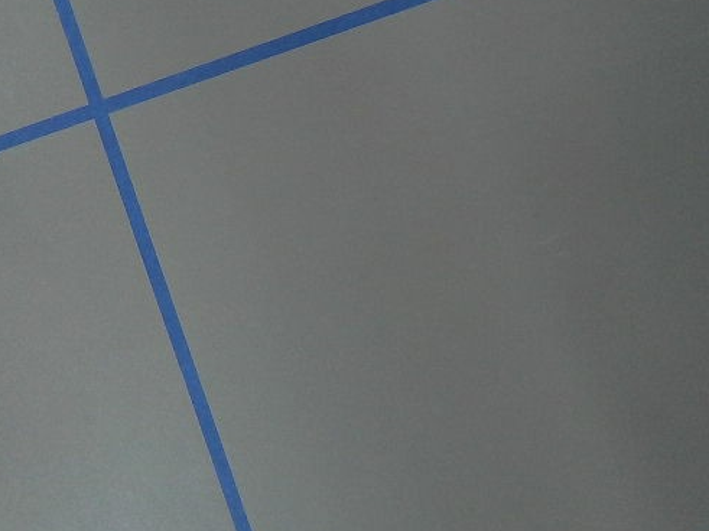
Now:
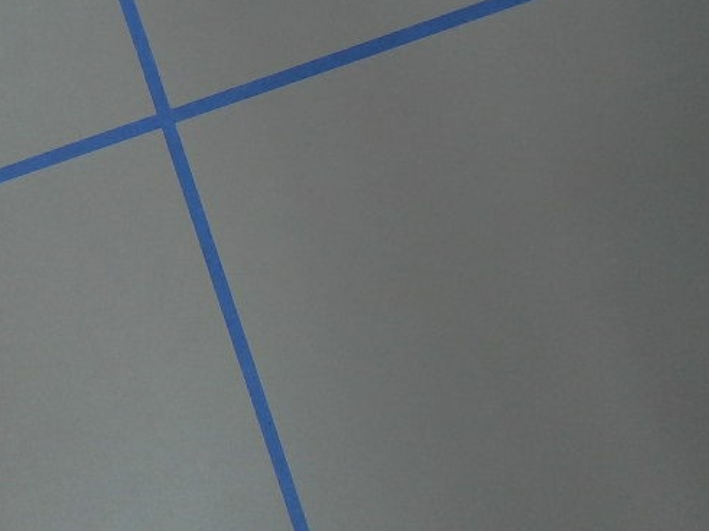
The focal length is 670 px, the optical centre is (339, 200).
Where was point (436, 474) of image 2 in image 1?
[381, 473]
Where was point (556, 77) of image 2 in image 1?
[503, 64]
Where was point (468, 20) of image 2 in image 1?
[411, 6]
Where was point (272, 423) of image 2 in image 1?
[212, 423]
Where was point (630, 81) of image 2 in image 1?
[579, 68]
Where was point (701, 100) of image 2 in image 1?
[651, 88]
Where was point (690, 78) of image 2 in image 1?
[641, 65]
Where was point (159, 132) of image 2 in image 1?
[91, 122]
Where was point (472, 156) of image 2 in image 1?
[417, 147]
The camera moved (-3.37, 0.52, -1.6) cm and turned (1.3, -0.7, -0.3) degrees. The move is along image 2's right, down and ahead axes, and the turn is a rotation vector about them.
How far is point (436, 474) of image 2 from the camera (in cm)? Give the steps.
In image 1: (381, 473)
Lens distortion: small
With the camera's turn undone = (381, 473) rotated by (-1.3, 0.7, 0.3) degrees = (388, 491)
Disparity in x = 388 − 436 = -48 px
Pixels from centre = 388 − 339 = 49 px
Depth = (focal length × move right − pixels from centre × move ahead) ÷ disparity = (670 × (-3.37) − 49 × (-1.6)) ÷ (-48) = (-2257.9 − (-78.4)) ÷ (-48) = -2179.5 ÷ (-48) = 45.4 cm
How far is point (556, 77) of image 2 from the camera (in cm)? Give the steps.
In image 1: (503, 64)
Lens distortion: small
With the camera's turn undone = (503, 64) rotated by (-1.3, 0.7, 0.3) degrees = (512, 80)
Disparity in x = 512 − 556 = -44 px
Pixels from centre = 512 − 339 = 173 px
Depth = (focal length × move right − pixels from centre × move ahead) ÷ disparity = (670 × (-3.37) − 173 × (-1.6)) ÷ (-44) = (-2257.9 − (-276.8)) ÷ (-44) = -1981.1 ÷ (-44) = 45.0 cm
